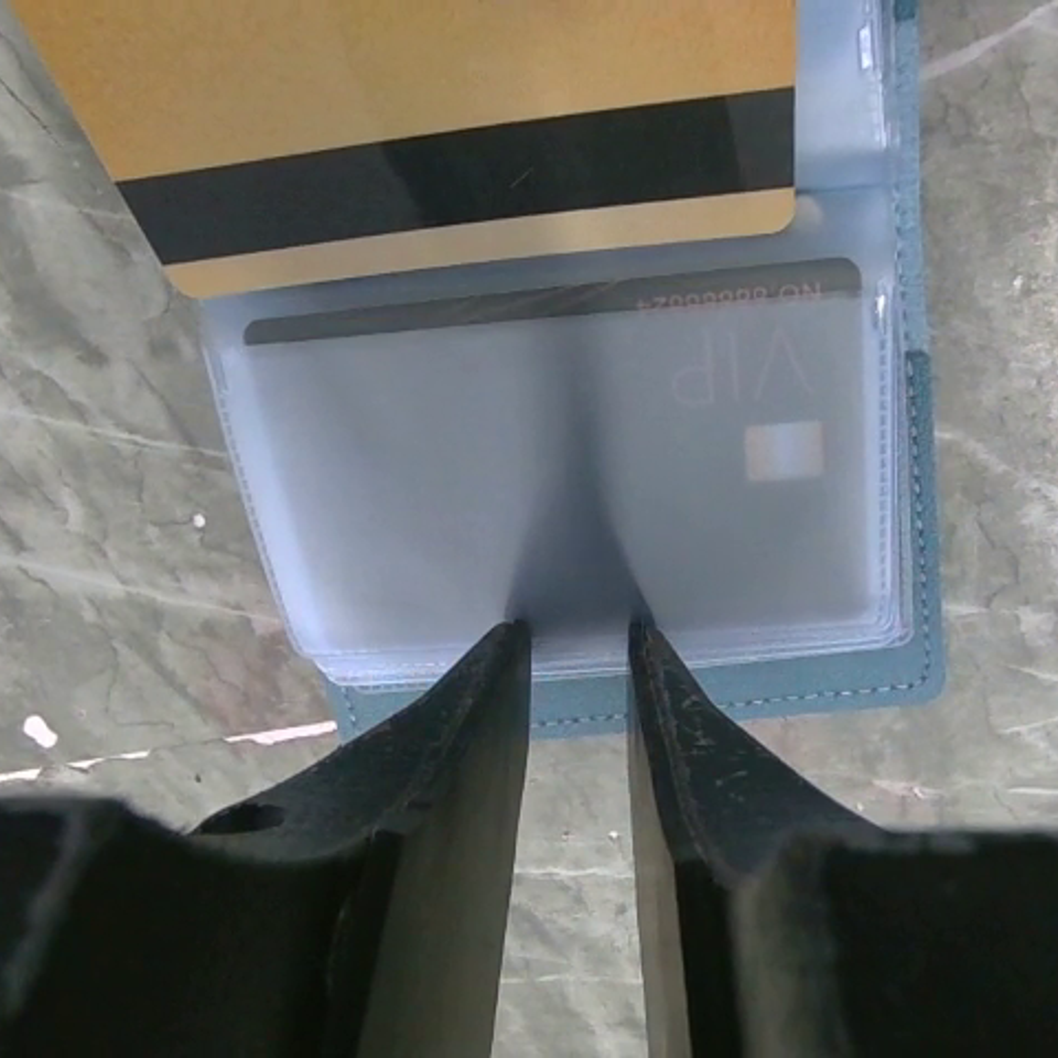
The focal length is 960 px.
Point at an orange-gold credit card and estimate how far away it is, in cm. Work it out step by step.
Position in the image: (336, 137)
Endpoints: (95, 148), (792, 148)
Apparent size = 792 − 95 = 697 px
Real size ≈ 8.4 cm
Depth = focal length × real size ÷ apparent size = 960 × 8.4 ÷ 697 = 11.6 cm
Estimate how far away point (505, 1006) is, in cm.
20.0
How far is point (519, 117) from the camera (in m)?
0.114
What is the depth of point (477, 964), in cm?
9.8
